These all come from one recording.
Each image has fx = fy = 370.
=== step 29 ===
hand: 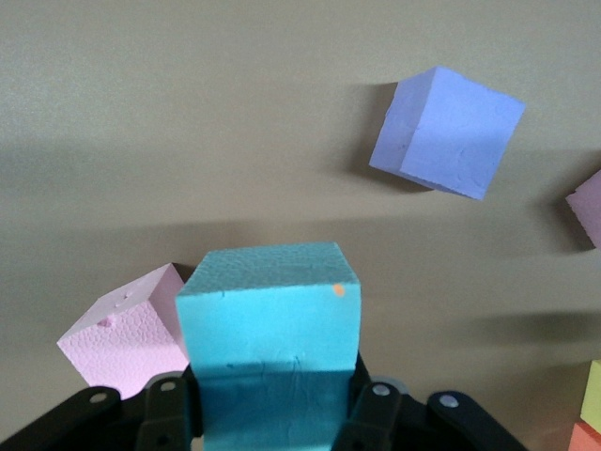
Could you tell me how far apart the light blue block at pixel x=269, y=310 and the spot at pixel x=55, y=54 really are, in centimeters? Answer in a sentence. In the real scene, the light blue block at pixel x=269, y=310 and the spot at pixel x=55, y=54 are separated by 22.9 cm, point to point.
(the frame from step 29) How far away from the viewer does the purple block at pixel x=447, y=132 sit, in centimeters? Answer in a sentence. The scene depth at the purple block at pixel x=447, y=132 is 21.0 cm.
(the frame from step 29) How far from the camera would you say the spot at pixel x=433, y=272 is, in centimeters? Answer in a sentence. The picture puts the spot at pixel x=433, y=272 at a depth of 29.8 cm.
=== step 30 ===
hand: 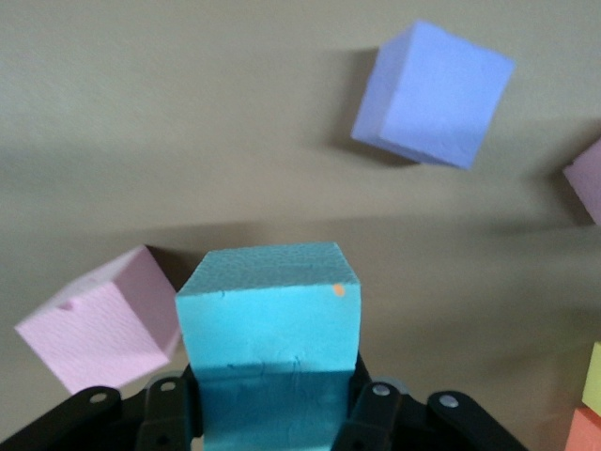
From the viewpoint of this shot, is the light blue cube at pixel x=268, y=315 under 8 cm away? no
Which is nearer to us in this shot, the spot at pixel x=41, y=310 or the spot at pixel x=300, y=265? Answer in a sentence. Looking at the spot at pixel x=41, y=310 and the spot at pixel x=300, y=265, what sits nearer the lens is the spot at pixel x=300, y=265.
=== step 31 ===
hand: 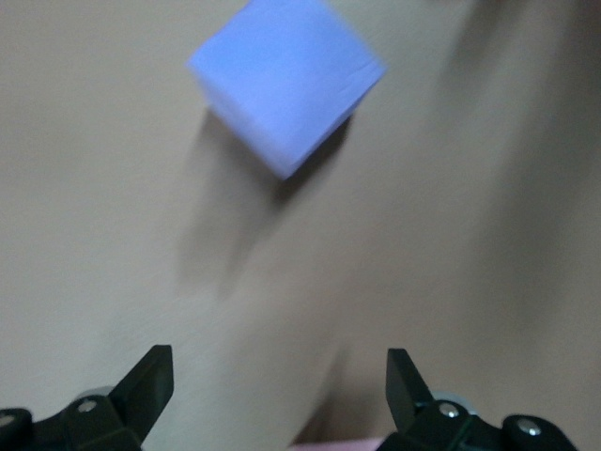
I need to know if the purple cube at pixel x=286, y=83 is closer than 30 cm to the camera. yes
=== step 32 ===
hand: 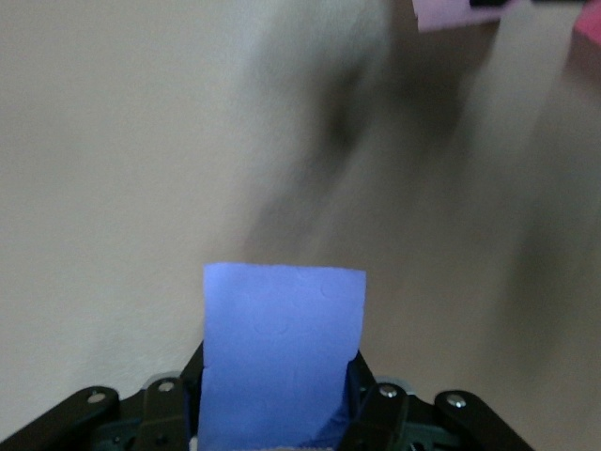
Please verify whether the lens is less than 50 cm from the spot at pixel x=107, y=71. yes
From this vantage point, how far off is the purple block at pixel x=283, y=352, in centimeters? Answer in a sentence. By my estimate, the purple block at pixel x=283, y=352 is 12.7 cm from the camera.
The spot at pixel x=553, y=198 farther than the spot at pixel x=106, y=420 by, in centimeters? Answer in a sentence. From the viewpoint, the spot at pixel x=553, y=198 is farther than the spot at pixel x=106, y=420 by approximately 13.6 cm.
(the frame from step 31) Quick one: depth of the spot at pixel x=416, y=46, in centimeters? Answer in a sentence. Seen from the camera, the spot at pixel x=416, y=46 lies at a depth of 21.8 cm.
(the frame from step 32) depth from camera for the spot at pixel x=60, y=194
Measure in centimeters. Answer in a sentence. The spot at pixel x=60, y=194 lies at roughly 20.2 cm from the camera.
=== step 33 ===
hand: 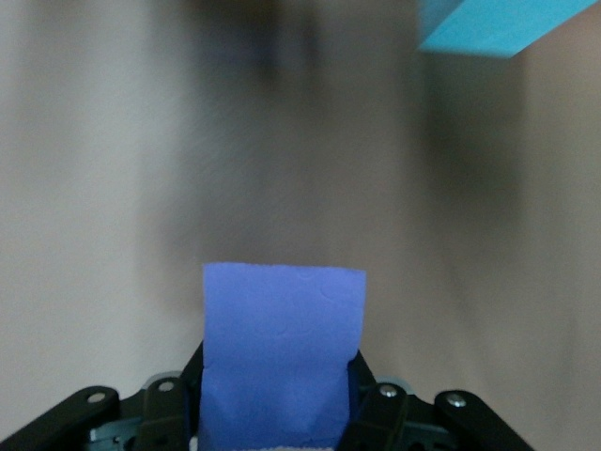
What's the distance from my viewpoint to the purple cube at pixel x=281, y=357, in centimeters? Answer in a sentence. The depth of the purple cube at pixel x=281, y=357 is 12.5 cm.
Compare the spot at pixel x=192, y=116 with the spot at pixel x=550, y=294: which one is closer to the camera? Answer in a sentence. For the spot at pixel x=192, y=116 versus the spot at pixel x=550, y=294, closer to the camera is the spot at pixel x=192, y=116.
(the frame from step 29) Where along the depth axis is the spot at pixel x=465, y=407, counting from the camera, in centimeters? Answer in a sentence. The distance from the camera to the spot at pixel x=465, y=407 comes out to 10.4 cm.
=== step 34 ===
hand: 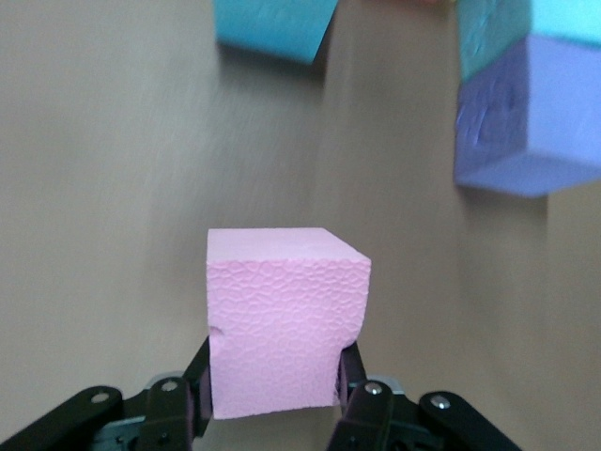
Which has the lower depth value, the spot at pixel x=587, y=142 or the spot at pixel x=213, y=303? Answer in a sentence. Weighing the spot at pixel x=587, y=142 against the spot at pixel x=213, y=303 for camera distance, the nearer is the spot at pixel x=213, y=303.
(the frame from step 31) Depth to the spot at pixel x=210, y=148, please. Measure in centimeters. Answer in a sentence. The camera is separated from the spot at pixel x=210, y=148 by 20.8 cm.
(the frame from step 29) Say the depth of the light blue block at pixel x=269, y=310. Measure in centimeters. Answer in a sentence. The scene depth at the light blue block at pixel x=269, y=310 is 11.5 cm.
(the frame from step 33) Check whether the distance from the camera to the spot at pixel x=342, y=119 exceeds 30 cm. no
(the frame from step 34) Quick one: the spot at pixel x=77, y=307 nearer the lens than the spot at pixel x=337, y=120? yes
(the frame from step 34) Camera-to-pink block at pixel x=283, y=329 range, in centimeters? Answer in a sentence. From the lens, the pink block at pixel x=283, y=329 is about 12.9 cm away.
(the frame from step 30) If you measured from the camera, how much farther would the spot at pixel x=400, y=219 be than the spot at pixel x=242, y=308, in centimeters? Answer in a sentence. The spot at pixel x=400, y=219 sits deeper in the scene than the spot at pixel x=242, y=308, by 15.9 cm.
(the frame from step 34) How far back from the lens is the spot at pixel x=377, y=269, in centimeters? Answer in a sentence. The estimated depth of the spot at pixel x=377, y=269 from the camera is 21.2 cm.
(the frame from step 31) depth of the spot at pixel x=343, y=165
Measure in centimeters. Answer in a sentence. Looking through the camera, the spot at pixel x=343, y=165 is about 21.7 cm away.
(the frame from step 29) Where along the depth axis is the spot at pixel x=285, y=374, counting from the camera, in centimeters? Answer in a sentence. The picture puts the spot at pixel x=285, y=374 at a depth of 11.9 cm.
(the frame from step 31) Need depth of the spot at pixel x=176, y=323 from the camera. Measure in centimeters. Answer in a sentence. By my estimate, the spot at pixel x=176, y=323 is 21.2 cm from the camera.
